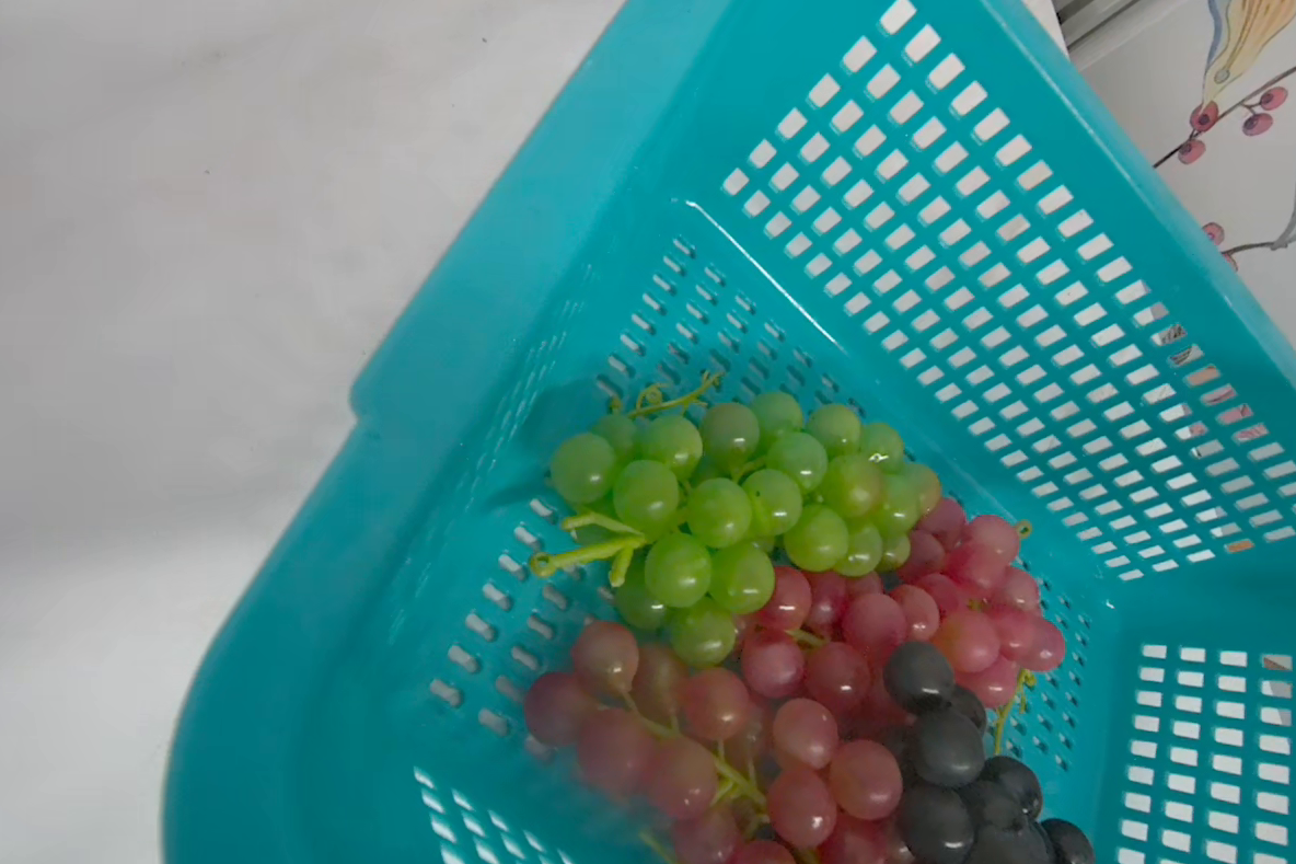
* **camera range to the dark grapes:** 8 in
